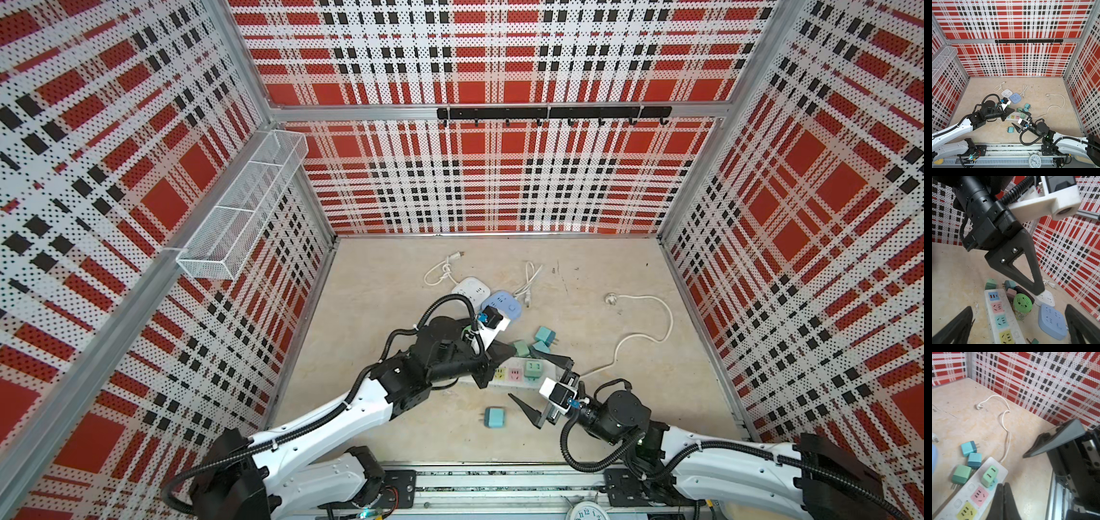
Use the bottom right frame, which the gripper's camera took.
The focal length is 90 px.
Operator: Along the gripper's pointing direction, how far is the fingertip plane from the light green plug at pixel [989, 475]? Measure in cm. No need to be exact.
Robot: 11
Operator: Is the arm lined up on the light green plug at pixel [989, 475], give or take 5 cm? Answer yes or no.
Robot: No
